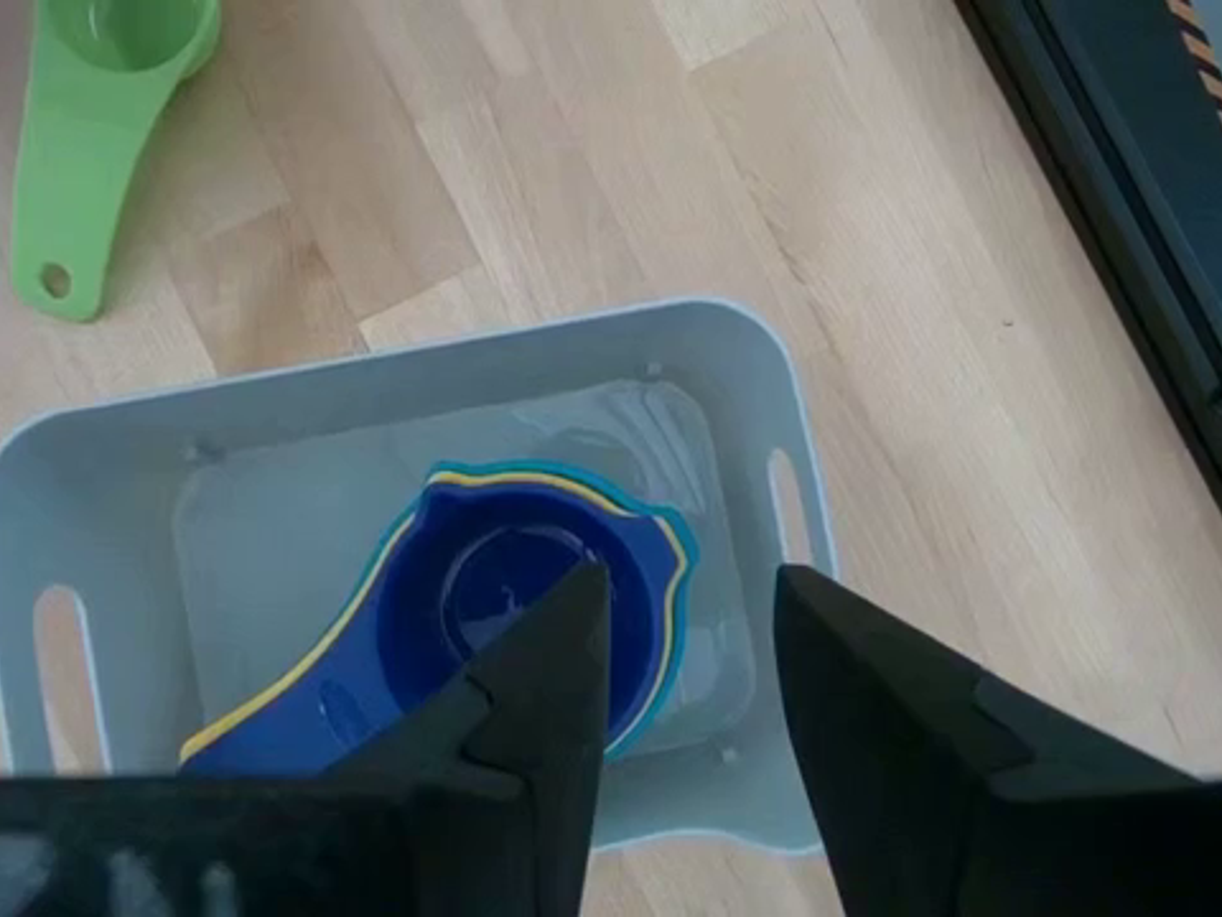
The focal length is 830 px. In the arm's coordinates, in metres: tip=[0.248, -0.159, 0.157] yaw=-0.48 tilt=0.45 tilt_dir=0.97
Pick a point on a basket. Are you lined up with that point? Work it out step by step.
Basket: at (765, 436)
Spot straight below the gripper: (645, 564)
Offset right in the picture: about 0.035 m
Offset up in the picture: about 0.035 m
Picture right, in the arm's axes = (cos(yaw), sin(yaw)) = (cos(-0.48), sin(-0.48)) = (0.887, -0.462)
Picture up, in the arm's axes = (-sin(yaw), cos(yaw)) = (0.462, 0.887)
Move = offset right * picture right + offset up * picture up = 0.035 * (0.887, -0.462) + 0.035 * (0.462, 0.887) = (0.047, 0.015) m
Goal = tip + move = (0.248, -0.159) + (0.047, 0.015) = (0.295, -0.144) m
Length of the move = sqrt(0.047^2 + 0.015^2) = 0.049 m
Lined up (within 0.02 m)? 0.049 >= 0.02, so no
